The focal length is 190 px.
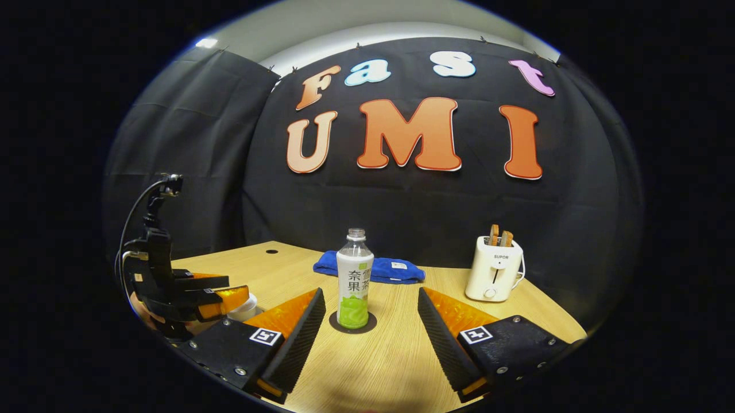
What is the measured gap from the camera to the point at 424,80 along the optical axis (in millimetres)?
485

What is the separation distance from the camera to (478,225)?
18.21 inches

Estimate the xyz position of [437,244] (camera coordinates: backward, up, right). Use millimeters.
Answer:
(-521, -115, 209)

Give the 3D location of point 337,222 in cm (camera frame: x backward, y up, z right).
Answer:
(-63.7, -4.4, -10.9)

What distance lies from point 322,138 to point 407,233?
1.646ft

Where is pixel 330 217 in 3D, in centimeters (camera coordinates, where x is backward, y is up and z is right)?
(-64.5, -2.3, -13.7)

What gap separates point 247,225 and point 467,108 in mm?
1134

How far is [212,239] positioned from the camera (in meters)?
0.695

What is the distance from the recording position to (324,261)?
498 millimetres

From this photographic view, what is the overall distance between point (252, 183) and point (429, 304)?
3.204 ft

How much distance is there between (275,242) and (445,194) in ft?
2.399

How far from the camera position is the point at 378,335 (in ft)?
0.768

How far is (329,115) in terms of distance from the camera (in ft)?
2.073

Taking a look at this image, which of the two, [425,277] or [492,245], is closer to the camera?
[492,245]

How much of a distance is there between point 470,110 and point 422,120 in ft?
0.556

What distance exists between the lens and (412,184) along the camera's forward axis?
52.1 centimetres

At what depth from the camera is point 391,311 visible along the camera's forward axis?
12.37 inches

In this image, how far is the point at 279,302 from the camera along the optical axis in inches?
11.94

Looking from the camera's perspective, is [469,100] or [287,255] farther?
[287,255]

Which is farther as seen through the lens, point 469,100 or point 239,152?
point 239,152

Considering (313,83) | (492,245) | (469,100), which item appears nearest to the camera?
(492,245)

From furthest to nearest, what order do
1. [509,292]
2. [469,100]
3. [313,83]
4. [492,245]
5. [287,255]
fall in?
1. [313,83]
2. [287,255]
3. [469,100]
4. [492,245]
5. [509,292]

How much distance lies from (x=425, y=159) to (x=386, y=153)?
0.123 meters
